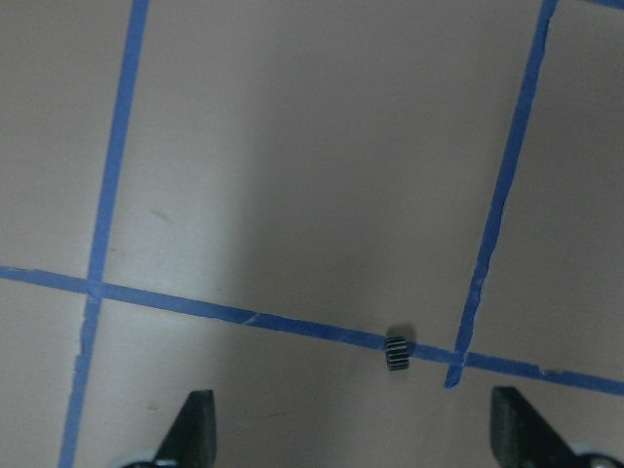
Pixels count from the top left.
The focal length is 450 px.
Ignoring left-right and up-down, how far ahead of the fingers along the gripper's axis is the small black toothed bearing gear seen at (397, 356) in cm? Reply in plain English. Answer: Projected onto the approach axis, the distance from the fingertips to the small black toothed bearing gear seen at (397, 356) comes to 13.3 cm.
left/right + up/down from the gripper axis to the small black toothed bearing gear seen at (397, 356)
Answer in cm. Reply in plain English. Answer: The in-plane displacement from the gripper axis to the small black toothed bearing gear seen at (397, 356) amounts to 4.1 cm right and 3.7 cm down.
